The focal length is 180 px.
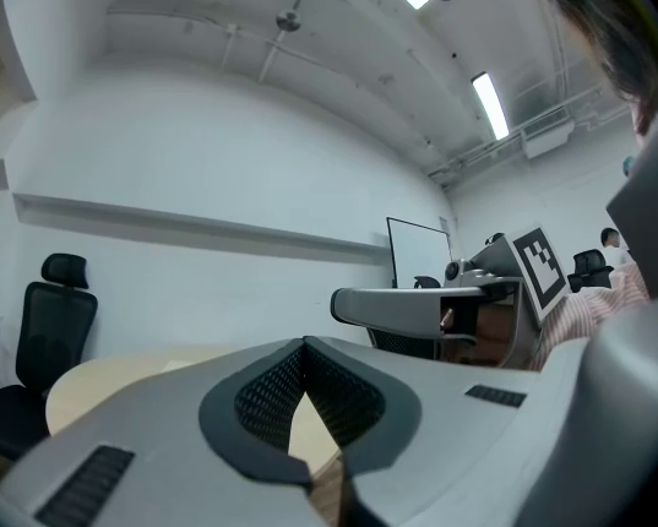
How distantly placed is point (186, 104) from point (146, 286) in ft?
4.489

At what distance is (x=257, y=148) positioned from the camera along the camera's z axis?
3.862 ft

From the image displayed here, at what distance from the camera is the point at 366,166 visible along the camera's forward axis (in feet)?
6.389

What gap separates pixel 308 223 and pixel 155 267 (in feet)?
3.473

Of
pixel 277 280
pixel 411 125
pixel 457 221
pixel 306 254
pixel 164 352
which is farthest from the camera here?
pixel 457 221

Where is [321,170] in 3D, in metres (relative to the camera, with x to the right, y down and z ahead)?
(-0.053, -0.822, 1.516)

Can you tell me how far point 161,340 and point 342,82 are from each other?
2.767m

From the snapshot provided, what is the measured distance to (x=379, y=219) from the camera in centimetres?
183.5

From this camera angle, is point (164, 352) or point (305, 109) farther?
point (305, 109)

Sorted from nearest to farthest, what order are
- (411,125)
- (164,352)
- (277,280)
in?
1. (164,352)
2. (277,280)
3. (411,125)

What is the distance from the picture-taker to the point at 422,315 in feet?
0.347

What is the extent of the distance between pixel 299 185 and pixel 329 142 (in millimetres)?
742

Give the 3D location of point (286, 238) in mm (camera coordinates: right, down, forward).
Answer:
(-322, -188, 1350)

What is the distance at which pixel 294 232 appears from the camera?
1243mm

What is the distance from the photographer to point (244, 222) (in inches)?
41.02

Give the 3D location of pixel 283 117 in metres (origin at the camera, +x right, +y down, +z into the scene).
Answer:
(-0.396, -1.372, 1.383)

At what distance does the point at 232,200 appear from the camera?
1014mm

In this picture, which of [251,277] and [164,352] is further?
[251,277]

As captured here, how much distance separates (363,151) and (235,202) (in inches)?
67.15

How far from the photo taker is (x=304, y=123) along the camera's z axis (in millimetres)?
1523

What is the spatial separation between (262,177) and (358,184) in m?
1.003

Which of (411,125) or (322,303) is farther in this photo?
(411,125)

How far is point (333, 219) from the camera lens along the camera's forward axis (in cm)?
147.3
